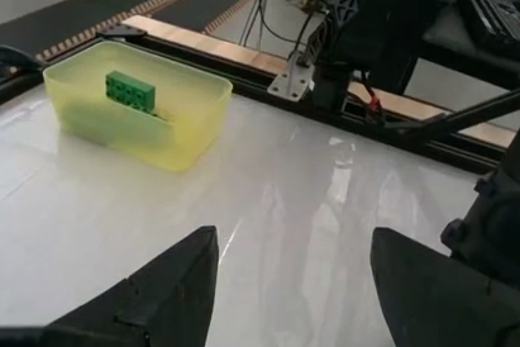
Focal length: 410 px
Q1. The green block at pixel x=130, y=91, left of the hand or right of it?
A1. left

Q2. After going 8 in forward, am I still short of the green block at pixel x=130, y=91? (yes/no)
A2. yes

